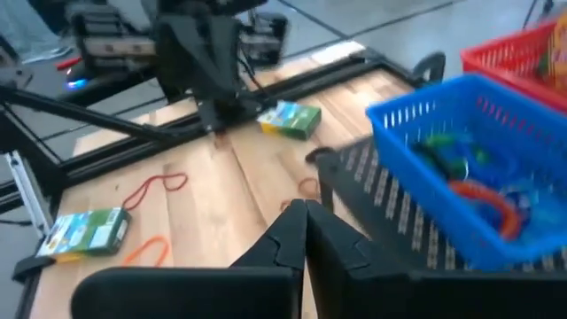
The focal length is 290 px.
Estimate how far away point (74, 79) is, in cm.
75.4
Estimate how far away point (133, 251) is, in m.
0.421
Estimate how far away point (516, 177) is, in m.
0.220
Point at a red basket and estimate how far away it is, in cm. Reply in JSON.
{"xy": [505, 58], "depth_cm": 30.2}
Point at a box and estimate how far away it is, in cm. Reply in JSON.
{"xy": [87, 233], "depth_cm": 42.6}
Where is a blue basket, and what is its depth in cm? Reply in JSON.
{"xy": [469, 105], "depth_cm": 26.4}
